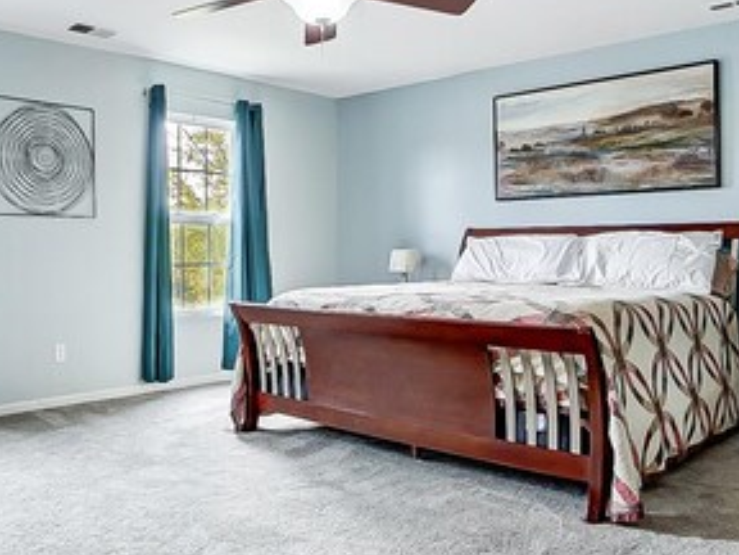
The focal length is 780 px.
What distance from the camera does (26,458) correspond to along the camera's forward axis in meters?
3.76

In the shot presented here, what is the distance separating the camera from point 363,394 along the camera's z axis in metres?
3.96

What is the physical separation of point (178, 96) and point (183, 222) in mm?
962

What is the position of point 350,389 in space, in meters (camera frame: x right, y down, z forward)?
(-0.12, 0.57, 4.01)

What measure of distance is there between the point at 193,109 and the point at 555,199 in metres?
2.79

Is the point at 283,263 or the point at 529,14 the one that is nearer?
the point at 529,14

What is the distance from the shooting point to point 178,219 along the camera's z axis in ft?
19.4

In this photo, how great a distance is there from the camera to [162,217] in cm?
553

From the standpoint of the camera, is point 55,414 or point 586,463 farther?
point 55,414

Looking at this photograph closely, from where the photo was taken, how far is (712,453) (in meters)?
4.25

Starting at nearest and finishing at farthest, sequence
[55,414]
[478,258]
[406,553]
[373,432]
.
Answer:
[406,553]
[373,432]
[55,414]
[478,258]

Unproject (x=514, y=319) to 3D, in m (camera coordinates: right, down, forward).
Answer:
(0.58, 0.17, 3.37)

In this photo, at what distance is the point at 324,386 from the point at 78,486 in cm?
135

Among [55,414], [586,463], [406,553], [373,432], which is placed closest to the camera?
[406,553]

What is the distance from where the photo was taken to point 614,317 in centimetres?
348

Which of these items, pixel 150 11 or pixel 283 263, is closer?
pixel 150 11

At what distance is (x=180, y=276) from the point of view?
5.95m

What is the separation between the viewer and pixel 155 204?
5497mm

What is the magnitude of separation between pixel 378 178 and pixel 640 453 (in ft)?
13.3

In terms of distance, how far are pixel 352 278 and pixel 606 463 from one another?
417 cm

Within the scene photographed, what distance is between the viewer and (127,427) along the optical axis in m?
4.46

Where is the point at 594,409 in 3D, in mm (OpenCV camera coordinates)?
(842, 505, 3154)

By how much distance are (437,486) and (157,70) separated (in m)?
3.74
